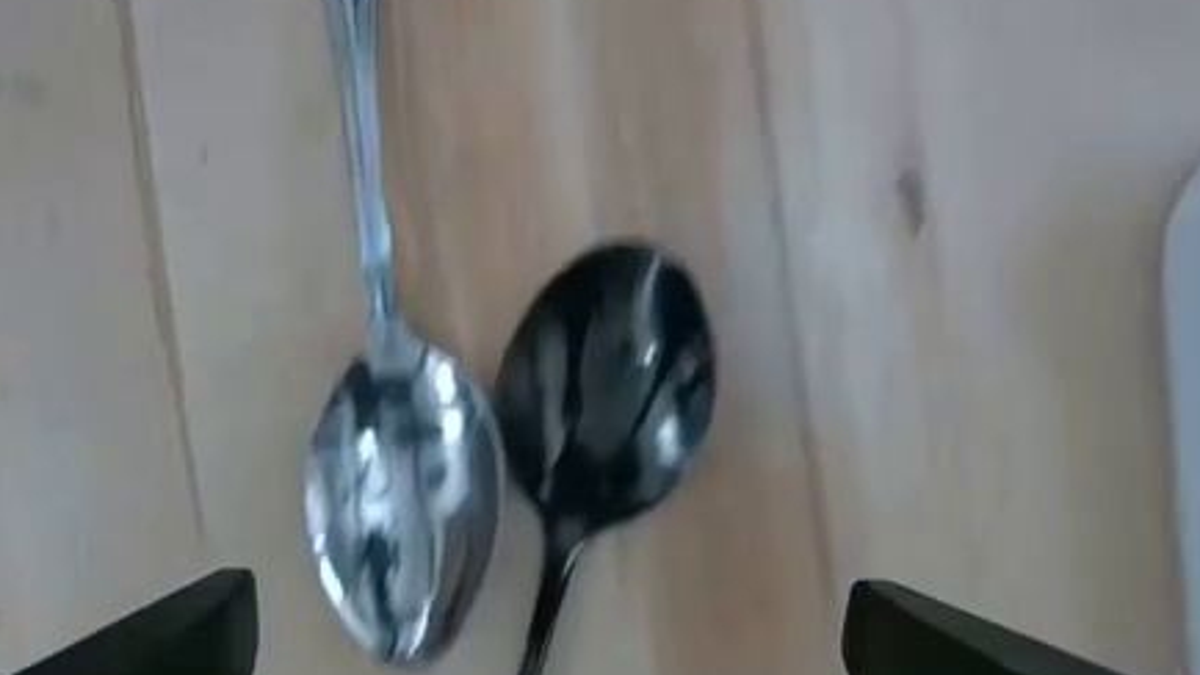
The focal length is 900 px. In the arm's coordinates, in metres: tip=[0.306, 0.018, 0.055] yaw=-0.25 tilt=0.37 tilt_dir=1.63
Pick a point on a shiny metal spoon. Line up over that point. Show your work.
Shiny metal spoon: at (402, 455)
Spot straight below the gripper: (569, 558)
Error right in the picture ~ -0.030 m
Error up in the picture ~ 0.019 m
Picture right, in the arm's axes = (cos(yaw), sin(yaw)) = (cos(-0.25), sin(-0.25)) = (0.969, -0.247)
Picture up, in the arm's axes = (-sin(yaw), cos(yaw)) = (0.247, 0.969)
Move = error right * picture right + error up * picture up = -0.030 * (0.969, -0.247) + 0.019 * (0.247, 0.969) = (-0.024, 0.026) m
Goal = tip + move = (0.306, 0.018) + (-0.024, 0.026) = (0.282, 0.044) m
Distance to move = sqrt((-0.024)**2 + 0.026**2) = 0.035 m
Lined up already (within 0.02 m)? 0.035 >= 0.02, so no
